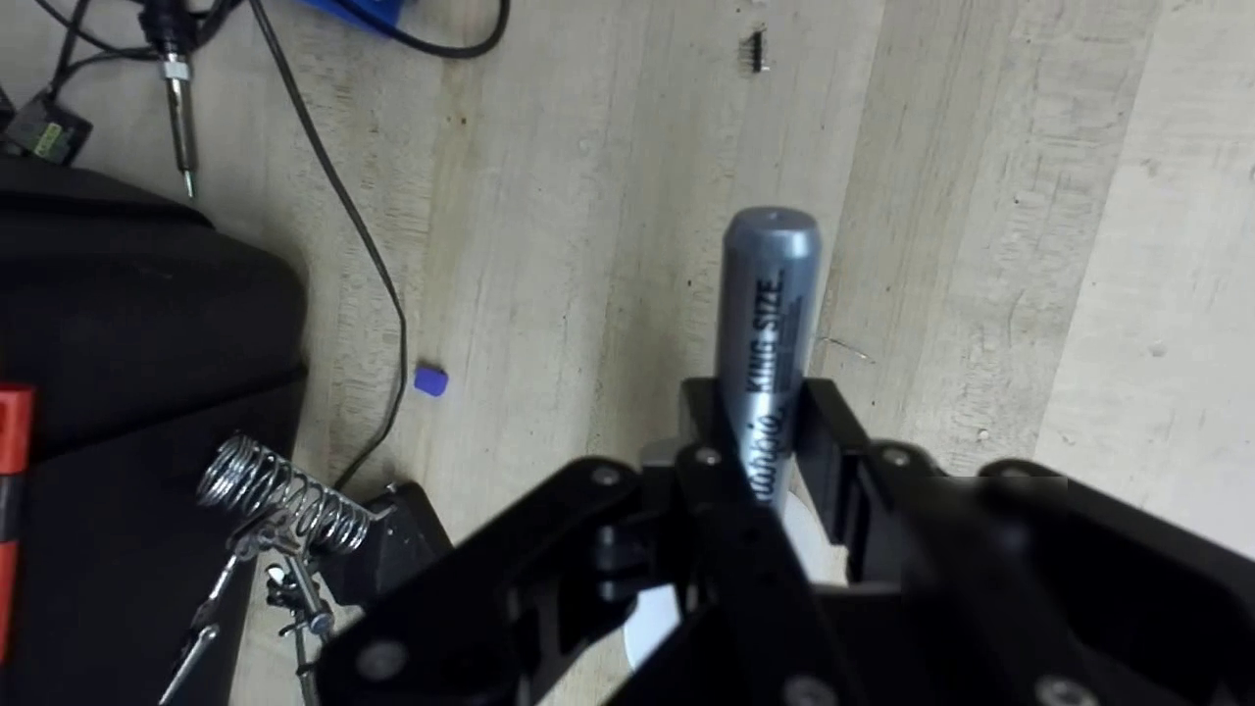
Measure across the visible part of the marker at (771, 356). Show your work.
Real size ~ 2.0 cm
Endpoints: (717, 353), (808, 359)
Apparent size = sqrt((808 - 717)**2 + (359 - 353)**2) = 91 px
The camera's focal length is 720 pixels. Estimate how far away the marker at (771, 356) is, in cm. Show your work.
Depth = focal length * real size / apparent size = 720 * 2.0 / 91 = 15.8 cm
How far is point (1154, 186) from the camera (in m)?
0.26
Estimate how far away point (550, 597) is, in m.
0.10
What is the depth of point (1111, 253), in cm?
27.1
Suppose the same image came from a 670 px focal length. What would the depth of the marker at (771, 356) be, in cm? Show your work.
Depth = focal length * real size / apparent size = 670 * 2.0 / 91 = 14.7 cm
